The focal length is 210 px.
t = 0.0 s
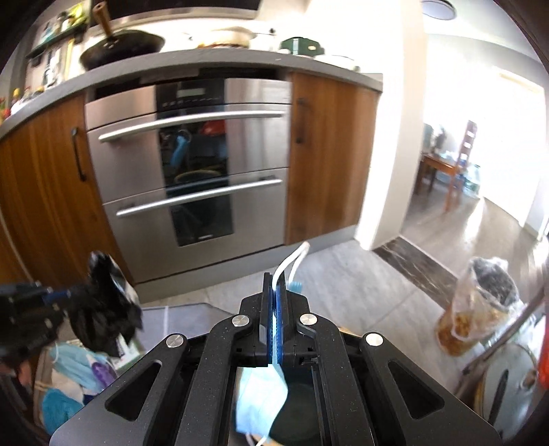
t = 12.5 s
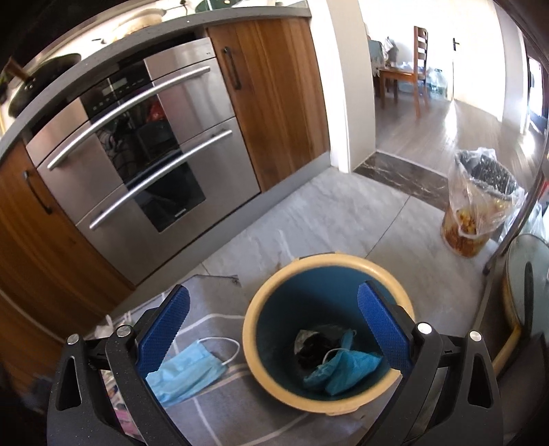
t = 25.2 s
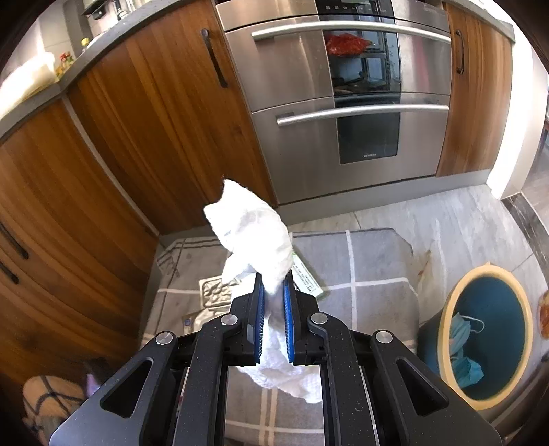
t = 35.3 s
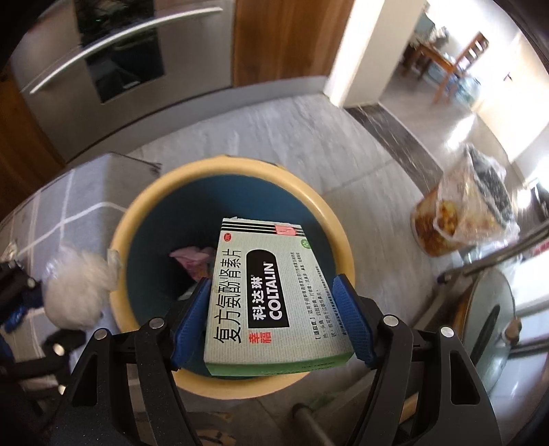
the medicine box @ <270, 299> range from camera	10.5 cm
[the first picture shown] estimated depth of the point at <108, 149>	38.4 cm
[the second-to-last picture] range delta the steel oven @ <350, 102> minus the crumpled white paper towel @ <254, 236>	31.7 cm
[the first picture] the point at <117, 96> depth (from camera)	33.1 cm
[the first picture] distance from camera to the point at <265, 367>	6.7 cm
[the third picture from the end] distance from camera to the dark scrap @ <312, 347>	41.1 cm
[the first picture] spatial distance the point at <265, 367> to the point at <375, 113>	94.2 cm
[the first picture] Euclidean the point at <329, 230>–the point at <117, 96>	91.4 cm
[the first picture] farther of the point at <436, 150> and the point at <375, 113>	the point at <436, 150>
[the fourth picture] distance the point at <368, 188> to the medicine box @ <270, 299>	57.8 cm
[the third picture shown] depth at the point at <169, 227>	69.9 cm
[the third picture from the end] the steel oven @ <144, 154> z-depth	46.1 cm
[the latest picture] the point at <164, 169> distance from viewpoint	52.9 cm
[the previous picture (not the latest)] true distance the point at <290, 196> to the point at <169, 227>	44.1 cm
